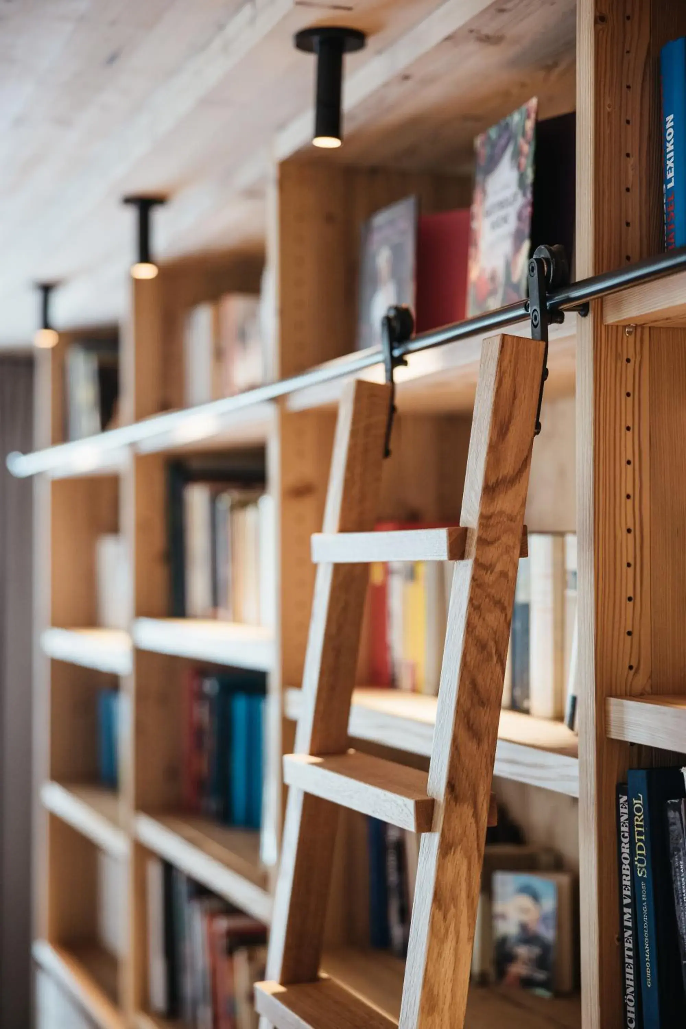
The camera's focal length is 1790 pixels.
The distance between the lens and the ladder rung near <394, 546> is 6.9 feet.
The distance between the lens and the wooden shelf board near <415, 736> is 7.8 feet.
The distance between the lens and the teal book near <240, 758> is 11.1 feet.
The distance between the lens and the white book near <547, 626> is 7.7 feet.
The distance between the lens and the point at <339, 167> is 9.2 feet.
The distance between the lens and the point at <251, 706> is 11.1 feet.
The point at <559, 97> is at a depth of 8.1 feet.
